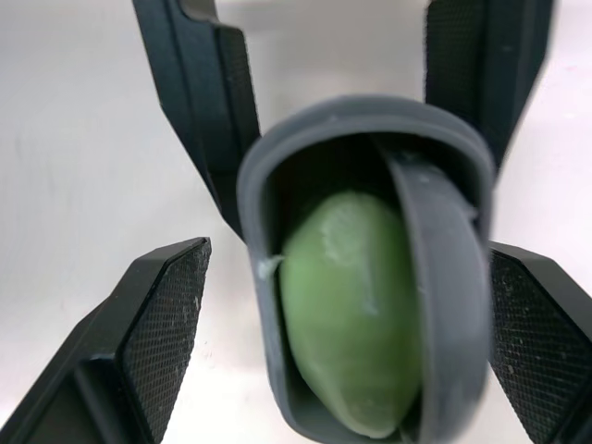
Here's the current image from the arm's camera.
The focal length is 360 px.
For this image, determine the depth of the spot at (x=281, y=319). In centimetres, please. A rough figure will do. Spell it out.
Answer: seven centimetres
Estimate how far from the lens the spot at (x=444, y=174) is. In centimetres, please. A rough figure will do. Spell it out.
Answer: six centimetres
Is the soap seen at (x=347, y=304) in excess of 10 centimetres from the lens? Write 1 for yes and 0 for no.
Answer: 0
is the spot at (x=304, y=265) further away than 2.4 centimetres from cam
Write 1 for yes and 0 for no.
Answer: 1
What distance is there between the spot at (x=444, y=174) and the soap seen at (x=347, y=304)? In centimetres, please. A rough figure will do. Spell it out.
Answer: three centimetres
please estimate depth for the spot at (x=386, y=389)
In centimetres, please. A rough figure will do. Spell it out.
Answer: six centimetres
Please report the distance between the lens and the spot at (x=528, y=84). In centimetres, please. A rough figure will do. Spell it out.
Answer: six centimetres
From this vantage point, how far off is the spot at (x=503, y=156)? In centimetres, please. A rough figure will do. Spell it out.
Answer: seven centimetres
